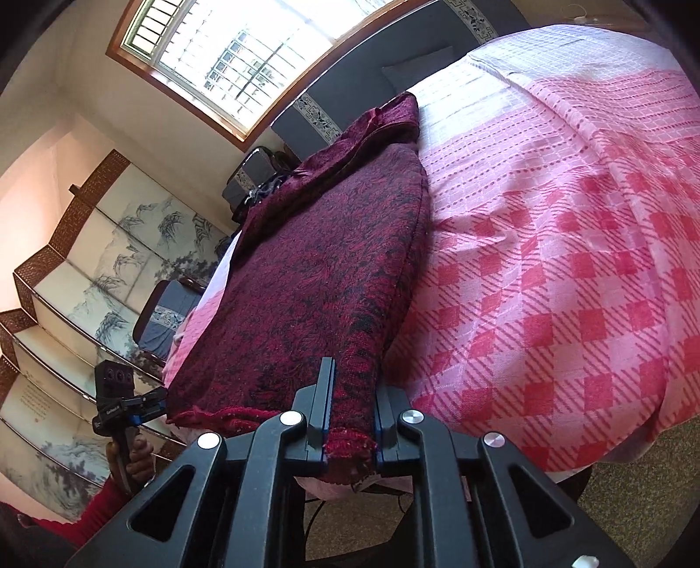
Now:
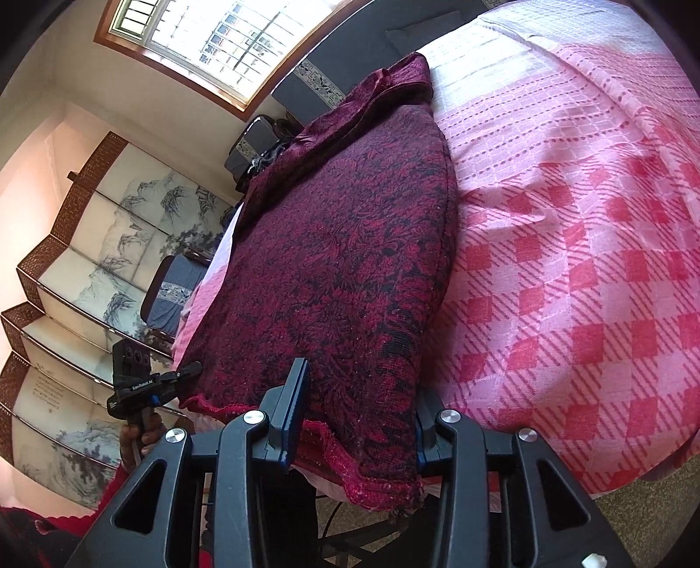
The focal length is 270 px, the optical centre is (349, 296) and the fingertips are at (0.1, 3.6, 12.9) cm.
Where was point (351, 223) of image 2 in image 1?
[340, 249]
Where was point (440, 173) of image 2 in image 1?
[414, 201]
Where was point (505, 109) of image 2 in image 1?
[480, 146]
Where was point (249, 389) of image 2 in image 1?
[245, 395]
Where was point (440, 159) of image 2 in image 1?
[417, 190]
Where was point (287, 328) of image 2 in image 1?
[282, 341]
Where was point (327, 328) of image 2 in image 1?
[317, 337]
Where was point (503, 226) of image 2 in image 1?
[470, 247]
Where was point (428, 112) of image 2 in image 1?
[414, 150]
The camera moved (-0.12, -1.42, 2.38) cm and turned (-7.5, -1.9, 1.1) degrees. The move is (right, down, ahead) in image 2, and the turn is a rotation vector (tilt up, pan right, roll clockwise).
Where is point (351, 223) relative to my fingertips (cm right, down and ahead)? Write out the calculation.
In image 1: (340, 249)
Lens distortion: too large to triangulate
Depth: about 18.3 cm
Right of the camera: about 0.1 cm
Down from the camera: about -5.1 cm
From the fingertips = (right, down, depth) - fingertips = (0.1, -5.1, 18.3) - (0.1, 3.6, 12.9) = (0.0, -8.7, 5.4) cm
Is that point where the fingertips would close? no
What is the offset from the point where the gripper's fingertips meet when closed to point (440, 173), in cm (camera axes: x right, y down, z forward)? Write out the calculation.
In image 1: (414, 201)
Lens distortion: too large to triangulate
Depth: about 13.9 cm
Right of the camera: about 5.3 cm
Down from the camera: about -7.2 cm
From the fingertips = (right, down, depth) - fingertips = (5.3, -7.2, 13.9) - (0.1, 3.6, 12.9) = (5.2, -10.8, 1.0) cm
Is that point where the fingertips would close? no
